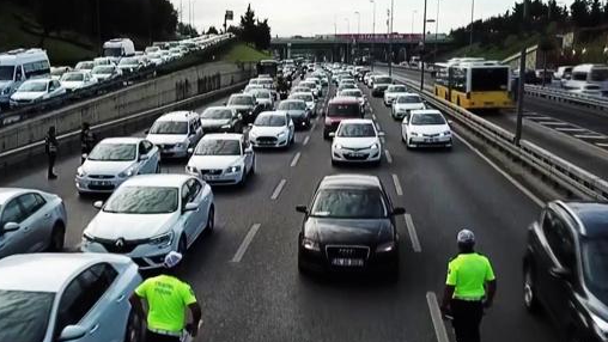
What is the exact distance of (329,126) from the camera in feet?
106

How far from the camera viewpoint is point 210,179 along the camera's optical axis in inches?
793

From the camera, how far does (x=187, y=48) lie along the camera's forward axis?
76872 mm

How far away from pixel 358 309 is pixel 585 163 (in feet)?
54.8

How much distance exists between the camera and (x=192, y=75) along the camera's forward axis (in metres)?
58.1

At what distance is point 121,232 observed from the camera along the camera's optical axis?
39.4 ft

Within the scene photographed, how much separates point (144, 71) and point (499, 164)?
29.9m

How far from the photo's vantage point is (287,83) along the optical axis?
2845 inches

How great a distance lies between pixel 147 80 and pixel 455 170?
93.9 feet

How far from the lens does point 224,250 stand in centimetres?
1389

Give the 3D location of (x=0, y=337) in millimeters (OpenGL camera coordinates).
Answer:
(-3026, -1665, -6812)

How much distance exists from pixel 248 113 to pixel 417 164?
1543cm

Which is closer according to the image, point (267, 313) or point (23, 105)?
point (267, 313)

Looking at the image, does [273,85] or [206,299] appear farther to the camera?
[273,85]

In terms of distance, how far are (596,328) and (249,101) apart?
3379cm

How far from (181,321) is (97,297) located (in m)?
1.39

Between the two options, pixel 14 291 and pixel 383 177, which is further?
pixel 383 177

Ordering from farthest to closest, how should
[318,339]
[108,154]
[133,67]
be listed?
[133,67] → [108,154] → [318,339]

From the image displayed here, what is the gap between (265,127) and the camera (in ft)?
97.5

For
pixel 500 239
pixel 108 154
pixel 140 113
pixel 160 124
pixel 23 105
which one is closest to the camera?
pixel 500 239

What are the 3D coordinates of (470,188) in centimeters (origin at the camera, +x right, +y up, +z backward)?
(473, -50, -2044)

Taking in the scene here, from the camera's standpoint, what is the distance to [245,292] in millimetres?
11332

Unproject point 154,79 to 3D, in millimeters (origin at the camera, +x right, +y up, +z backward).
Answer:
(-10279, 6318, -48343)
